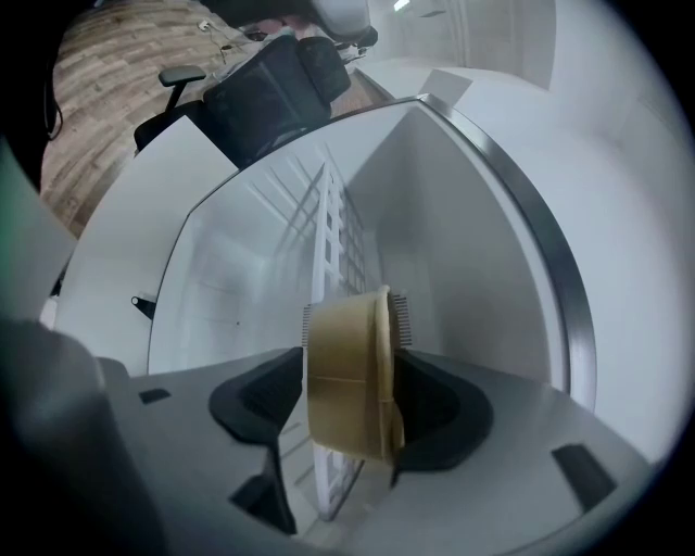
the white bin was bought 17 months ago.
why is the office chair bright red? the office chair isn't red, it's black.
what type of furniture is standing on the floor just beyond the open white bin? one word chair
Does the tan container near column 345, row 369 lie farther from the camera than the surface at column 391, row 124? no
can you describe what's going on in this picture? a gripper is holding a tan, cup-like object over a big white open bin with a slatted white divider inside. behind it there's an office chair on a wood-look floor, and the walls are pale.
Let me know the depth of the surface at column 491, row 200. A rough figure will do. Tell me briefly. Roughly 6 centimeters.
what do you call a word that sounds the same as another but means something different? it's called a homophone.
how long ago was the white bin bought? it was bought 17 months ago.
